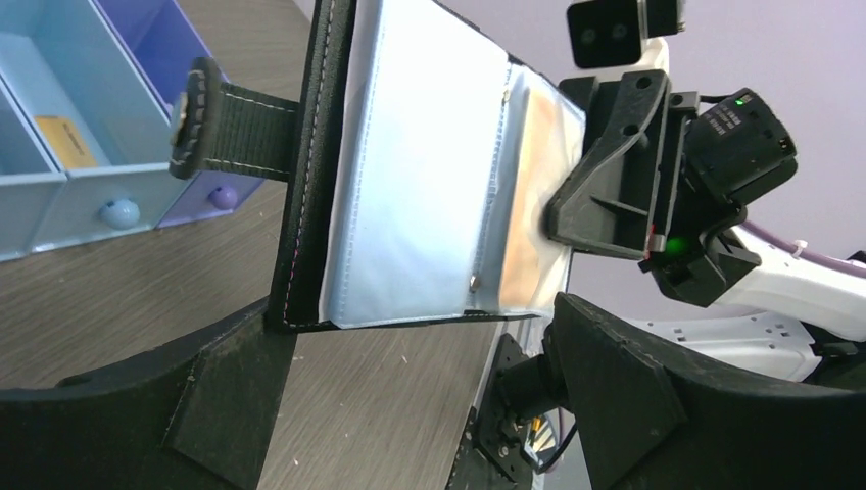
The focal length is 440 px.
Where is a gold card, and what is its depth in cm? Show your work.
Position in the image: (536, 260)
Edge pixels: (529, 309), (560, 97)
Span in the image = sqrt((560 - 529)^2 + (309 - 97)^2) = 214 px
True span: about 9.0 cm
Depth = focal length * true span / span in the image = 440 * 9.0 / 214 = 18.5 cm
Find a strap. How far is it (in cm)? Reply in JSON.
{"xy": [233, 121], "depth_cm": 10.1}
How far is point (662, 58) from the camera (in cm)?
26.3
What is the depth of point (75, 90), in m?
0.31
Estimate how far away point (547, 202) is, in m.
0.18
